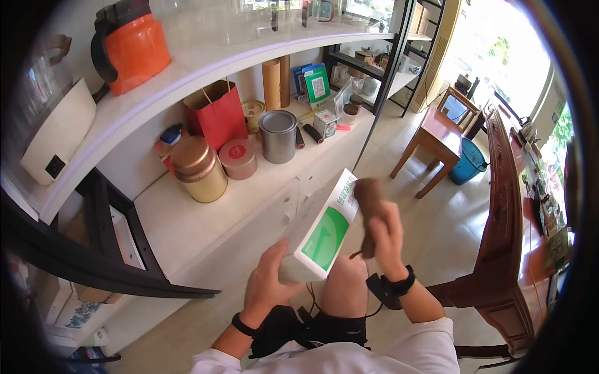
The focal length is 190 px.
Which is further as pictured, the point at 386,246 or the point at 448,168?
the point at 448,168

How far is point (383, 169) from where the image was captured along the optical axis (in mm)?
1092

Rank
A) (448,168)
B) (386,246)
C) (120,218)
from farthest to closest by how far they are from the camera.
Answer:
1. (448,168)
2. (120,218)
3. (386,246)

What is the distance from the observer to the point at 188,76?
0.168 meters

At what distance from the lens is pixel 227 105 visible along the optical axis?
43.1 cm

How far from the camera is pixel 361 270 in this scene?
0.426 meters

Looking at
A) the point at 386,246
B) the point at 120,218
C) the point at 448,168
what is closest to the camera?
the point at 386,246

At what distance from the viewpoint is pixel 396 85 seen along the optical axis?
1173 millimetres

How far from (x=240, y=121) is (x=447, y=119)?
4.350ft

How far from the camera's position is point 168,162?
1.402 ft

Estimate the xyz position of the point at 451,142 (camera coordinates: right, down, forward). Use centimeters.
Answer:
(128.7, -33.5, 105.8)

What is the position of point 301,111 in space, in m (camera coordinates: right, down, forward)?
(0.054, -0.275, 0.677)

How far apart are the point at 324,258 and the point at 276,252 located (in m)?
0.082

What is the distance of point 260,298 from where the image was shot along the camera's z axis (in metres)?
0.324

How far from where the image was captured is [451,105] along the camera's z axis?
1.053m

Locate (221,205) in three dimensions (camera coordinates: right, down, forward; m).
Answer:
(-0.170, 0.052, 0.479)

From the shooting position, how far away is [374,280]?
321 millimetres

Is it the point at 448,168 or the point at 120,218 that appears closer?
the point at 120,218

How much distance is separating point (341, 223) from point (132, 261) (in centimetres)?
54.0

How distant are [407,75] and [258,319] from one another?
169.0cm

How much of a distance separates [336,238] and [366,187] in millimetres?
103

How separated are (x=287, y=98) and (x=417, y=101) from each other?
146.1 cm
